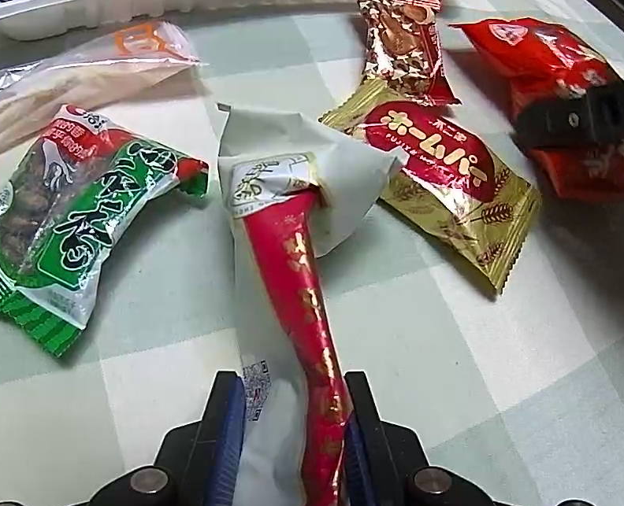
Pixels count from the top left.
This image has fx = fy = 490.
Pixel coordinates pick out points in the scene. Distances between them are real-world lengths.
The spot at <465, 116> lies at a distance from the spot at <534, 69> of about 4.0 cm.
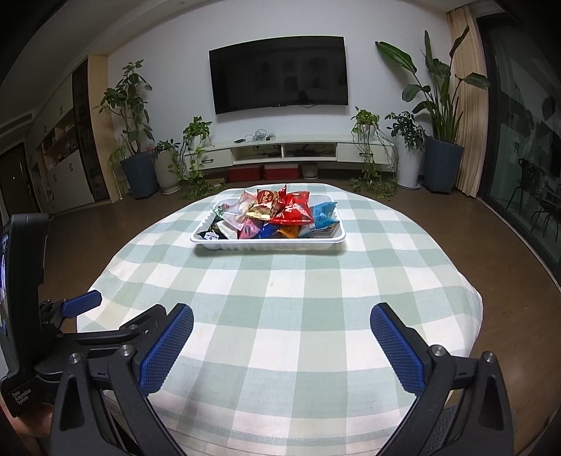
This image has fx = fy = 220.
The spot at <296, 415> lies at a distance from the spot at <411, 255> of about 30.7 cm.
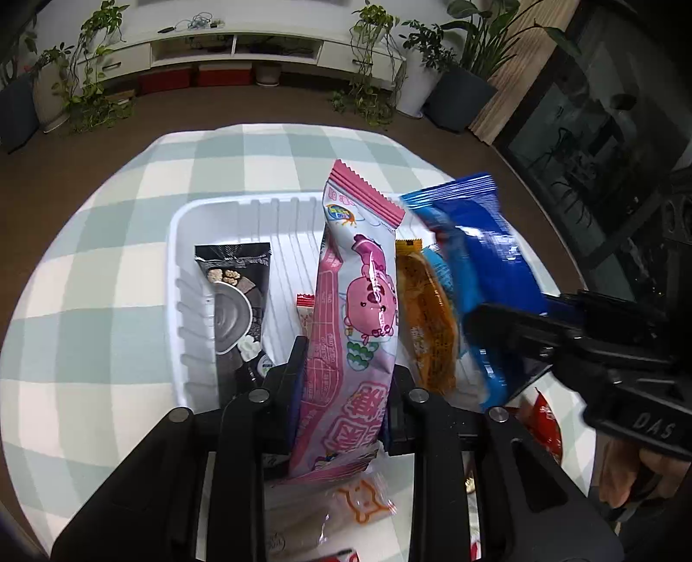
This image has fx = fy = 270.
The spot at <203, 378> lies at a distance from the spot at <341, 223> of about 11.0 cm.
